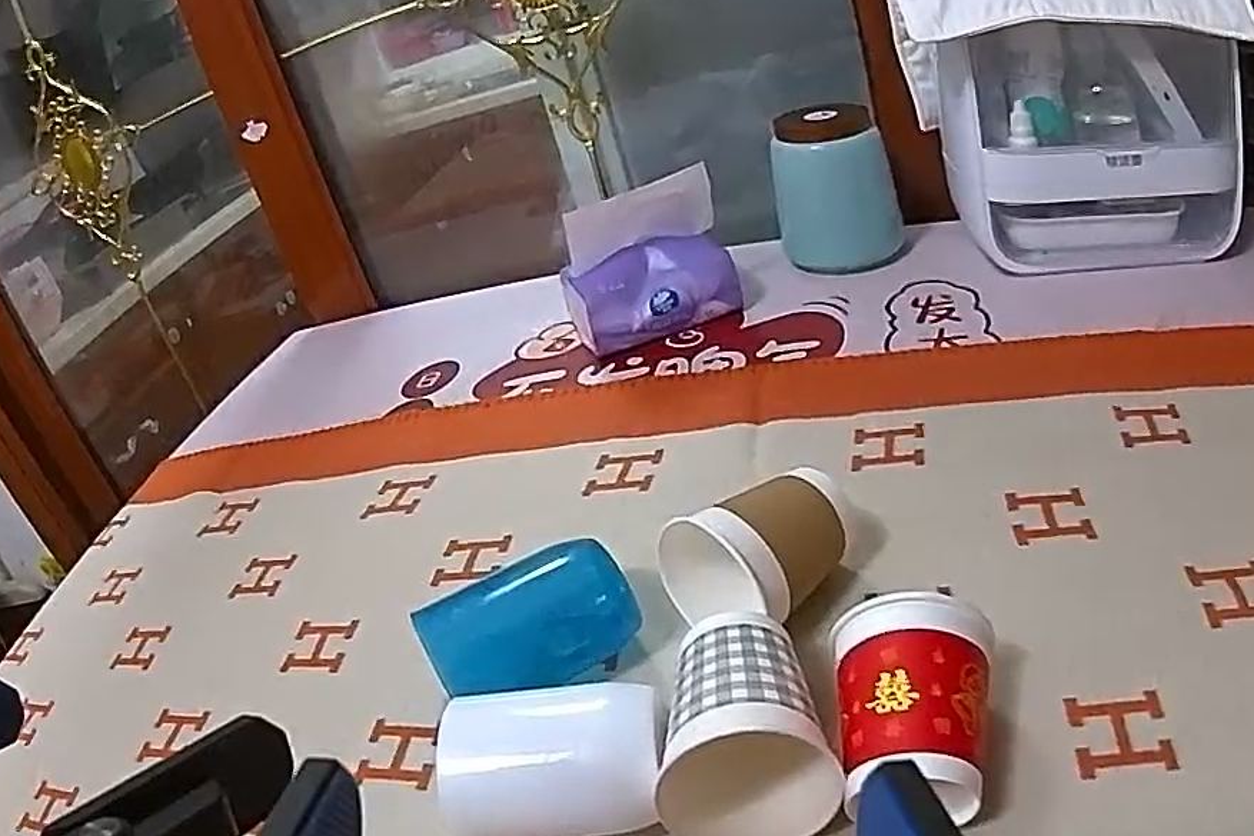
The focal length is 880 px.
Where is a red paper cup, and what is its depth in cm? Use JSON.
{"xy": [918, 650], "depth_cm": 31.3}
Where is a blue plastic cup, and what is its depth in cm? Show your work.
Position in the image: (552, 618)
Opposite edges: (435, 670), (630, 587)
Size in the image = √((630 - 435)² + (670 - 587)²) = 212 px
Real size ≈ 10.0 cm
Distance from the camera = focal length × real size / size in the image = 880 × 10.0 / 212 = 41.5 cm
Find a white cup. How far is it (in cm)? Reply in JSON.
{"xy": [561, 759], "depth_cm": 33.8}
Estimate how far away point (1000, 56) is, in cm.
53.7
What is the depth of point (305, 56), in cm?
80.4
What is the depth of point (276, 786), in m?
0.140
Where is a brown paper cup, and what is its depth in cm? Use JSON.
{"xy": [767, 546], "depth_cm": 39.1}
